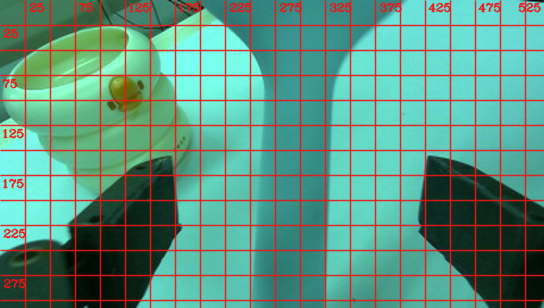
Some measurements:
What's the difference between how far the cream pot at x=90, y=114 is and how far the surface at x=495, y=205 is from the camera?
about 125 mm
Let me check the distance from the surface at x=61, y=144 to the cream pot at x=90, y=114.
about 40 mm
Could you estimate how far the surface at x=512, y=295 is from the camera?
about 67 mm
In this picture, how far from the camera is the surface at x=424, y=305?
about 173 mm
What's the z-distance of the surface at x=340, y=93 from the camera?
about 303 mm
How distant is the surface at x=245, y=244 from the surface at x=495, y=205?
about 166 mm
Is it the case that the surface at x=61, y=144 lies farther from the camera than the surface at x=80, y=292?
yes
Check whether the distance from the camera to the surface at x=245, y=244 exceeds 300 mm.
no
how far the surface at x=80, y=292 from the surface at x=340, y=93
about 276 mm
